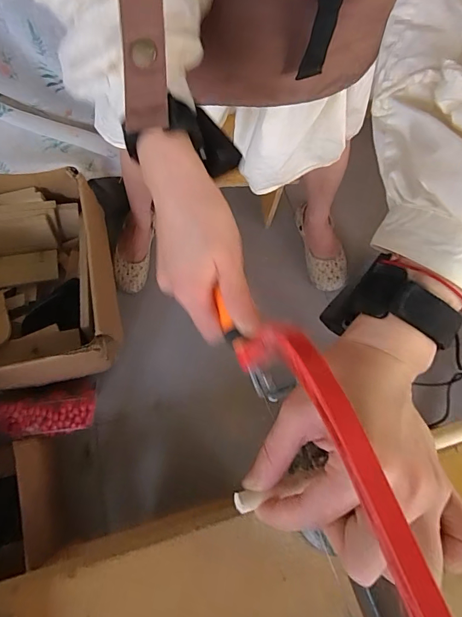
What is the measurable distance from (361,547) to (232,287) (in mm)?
147

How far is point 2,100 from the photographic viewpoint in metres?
0.673

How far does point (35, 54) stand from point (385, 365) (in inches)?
30.54

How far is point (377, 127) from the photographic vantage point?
0.308m

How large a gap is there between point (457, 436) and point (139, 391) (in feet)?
2.421

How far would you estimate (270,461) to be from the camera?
26.2 cm

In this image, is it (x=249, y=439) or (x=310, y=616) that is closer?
(x=310, y=616)

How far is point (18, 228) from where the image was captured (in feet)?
2.773

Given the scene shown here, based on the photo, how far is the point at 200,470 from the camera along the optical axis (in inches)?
35.88

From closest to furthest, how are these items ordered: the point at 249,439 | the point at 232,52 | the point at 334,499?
the point at 334,499 < the point at 232,52 < the point at 249,439

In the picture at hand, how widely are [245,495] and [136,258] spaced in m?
0.796

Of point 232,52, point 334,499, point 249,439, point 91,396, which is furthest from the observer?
point 249,439

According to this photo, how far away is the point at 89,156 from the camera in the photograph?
84.0 centimetres

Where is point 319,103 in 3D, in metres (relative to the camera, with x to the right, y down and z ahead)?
(0.117, -0.272, 0.508)

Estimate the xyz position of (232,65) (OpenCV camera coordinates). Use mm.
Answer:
(4, -268, 405)

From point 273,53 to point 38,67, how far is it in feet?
1.831

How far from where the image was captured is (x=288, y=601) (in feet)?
1.122

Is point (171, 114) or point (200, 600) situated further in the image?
point (200, 600)

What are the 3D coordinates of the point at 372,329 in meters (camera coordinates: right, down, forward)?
(0.084, 0.009, 0.269)

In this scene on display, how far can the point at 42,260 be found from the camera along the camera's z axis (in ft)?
3.055

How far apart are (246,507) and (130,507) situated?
678 mm

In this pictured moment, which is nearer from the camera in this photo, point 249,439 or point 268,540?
point 268,540

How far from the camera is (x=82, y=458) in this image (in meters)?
0.900
